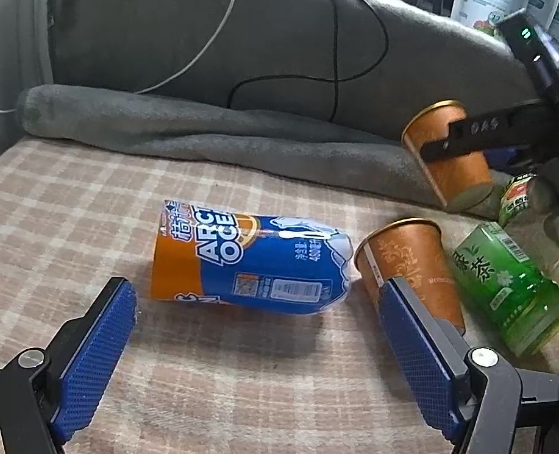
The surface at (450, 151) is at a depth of 9.3 inches.
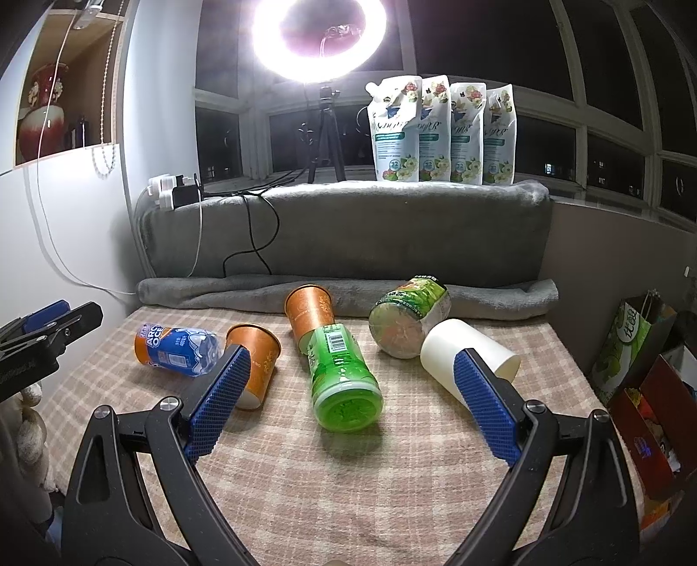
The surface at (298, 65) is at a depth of 15.5 inches.
